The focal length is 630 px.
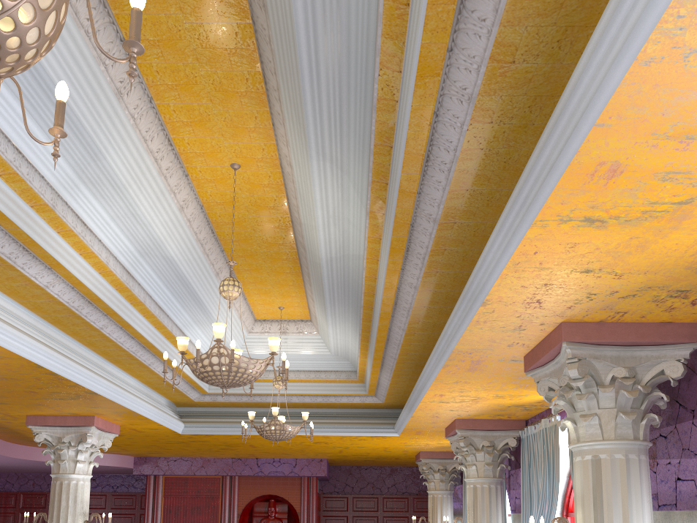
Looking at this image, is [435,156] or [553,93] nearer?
[553,93]

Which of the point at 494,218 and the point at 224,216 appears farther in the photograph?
the point at 224,216

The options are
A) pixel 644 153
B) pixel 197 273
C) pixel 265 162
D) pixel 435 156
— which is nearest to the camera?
pixel 644 153

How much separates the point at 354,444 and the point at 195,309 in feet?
18.0

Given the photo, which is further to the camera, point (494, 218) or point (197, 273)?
point (197, 273)

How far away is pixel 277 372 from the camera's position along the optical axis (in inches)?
423

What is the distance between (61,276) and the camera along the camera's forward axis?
228 inches

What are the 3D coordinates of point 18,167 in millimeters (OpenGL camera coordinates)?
(-2295, 626, -4650)

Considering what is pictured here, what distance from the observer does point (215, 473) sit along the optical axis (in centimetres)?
1526

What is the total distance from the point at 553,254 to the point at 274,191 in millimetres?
3506

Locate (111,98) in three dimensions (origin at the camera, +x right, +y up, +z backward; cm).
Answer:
(-168, 111, -487)

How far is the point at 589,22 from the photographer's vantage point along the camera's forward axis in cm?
292

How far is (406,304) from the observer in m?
6.21

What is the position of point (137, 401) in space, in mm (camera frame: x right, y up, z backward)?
(-2991, -1923, -8641)

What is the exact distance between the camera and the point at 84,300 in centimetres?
632

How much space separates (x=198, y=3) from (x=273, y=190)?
2.28m

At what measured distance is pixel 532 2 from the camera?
2.83 meters

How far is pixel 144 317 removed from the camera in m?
7.49

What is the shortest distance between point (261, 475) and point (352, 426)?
212 inches

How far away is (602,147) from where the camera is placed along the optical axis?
271cm

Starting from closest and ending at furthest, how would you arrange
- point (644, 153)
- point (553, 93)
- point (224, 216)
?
1. point (644, 153)
2. point (553, 93)
3. point (224, 216)

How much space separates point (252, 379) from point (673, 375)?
11.0 feet

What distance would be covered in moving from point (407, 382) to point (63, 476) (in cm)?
547
